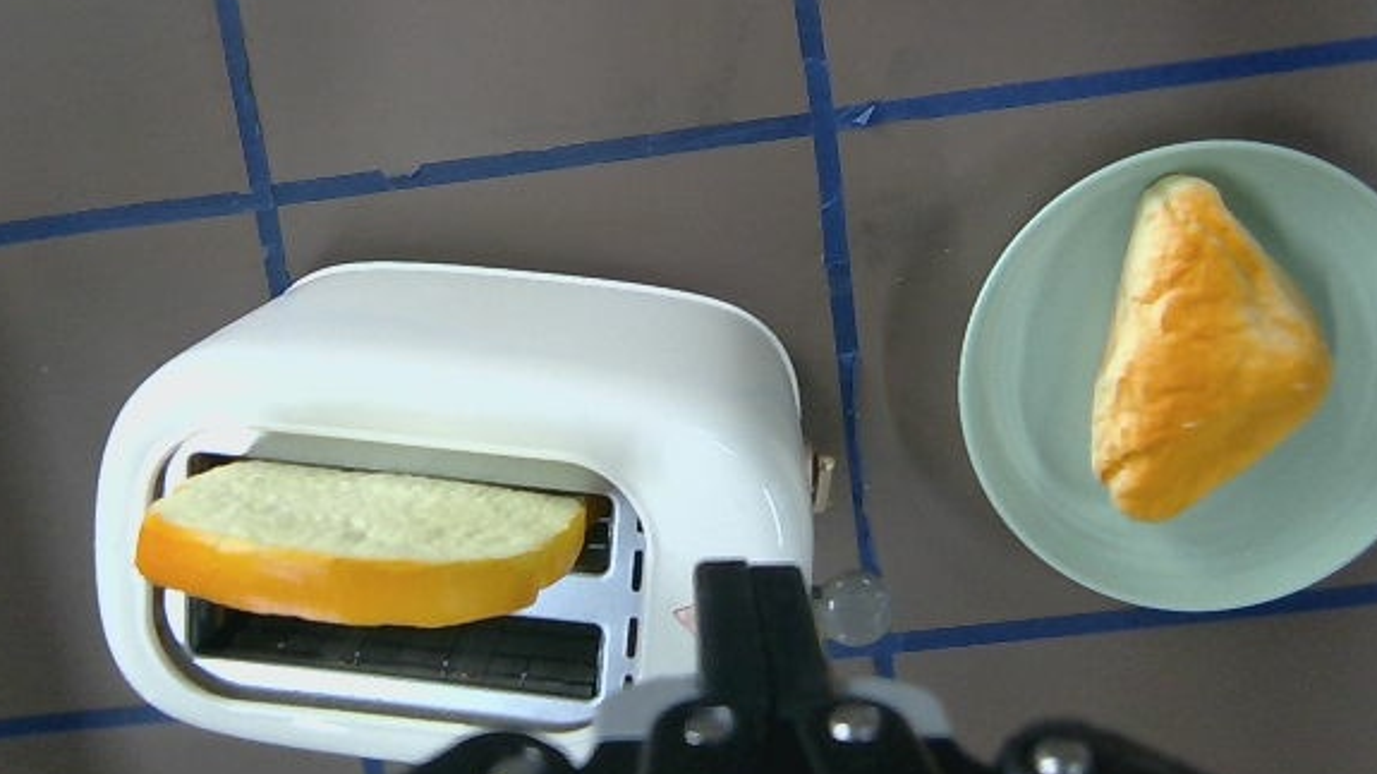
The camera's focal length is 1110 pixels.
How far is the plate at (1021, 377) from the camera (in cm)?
48.5
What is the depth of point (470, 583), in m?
0.260
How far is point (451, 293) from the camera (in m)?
0.435
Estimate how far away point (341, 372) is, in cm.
33.7
